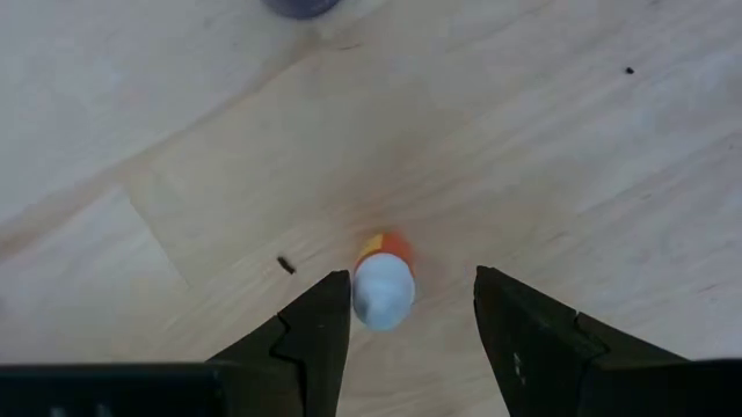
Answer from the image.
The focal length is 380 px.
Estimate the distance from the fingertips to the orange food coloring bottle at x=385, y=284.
Approximately 1.2cm.
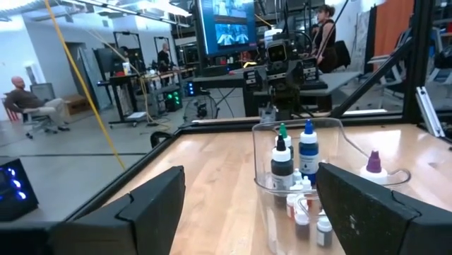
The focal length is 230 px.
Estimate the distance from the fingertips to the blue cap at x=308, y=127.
Approximately 31.0cm.
